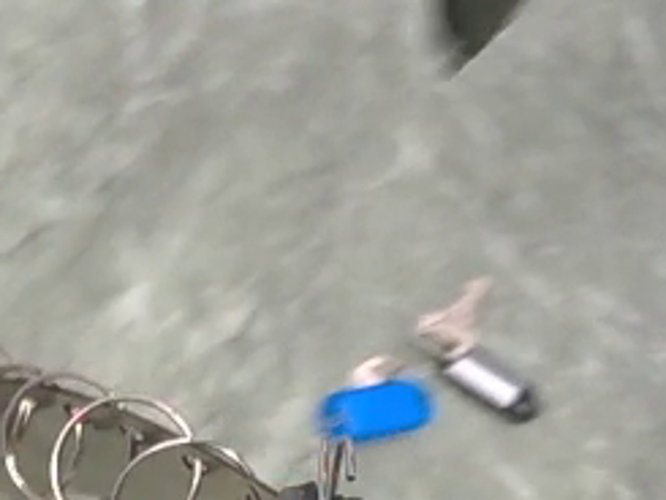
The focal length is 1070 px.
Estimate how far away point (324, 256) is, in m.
0.461
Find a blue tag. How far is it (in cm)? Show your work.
Location: (395, 406)
Endpoints: (319, 423), (430, 399)
Size in pixels = √((430 − 319)² + (423 − 399)²) = 114 px
Actual size ≈ 4.7 cm
Distance = focal length × actual size / size in pixels = 1070 × 4.7 / 114 = 44.1 cm
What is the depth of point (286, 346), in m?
0.430
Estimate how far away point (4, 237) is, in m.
0.415
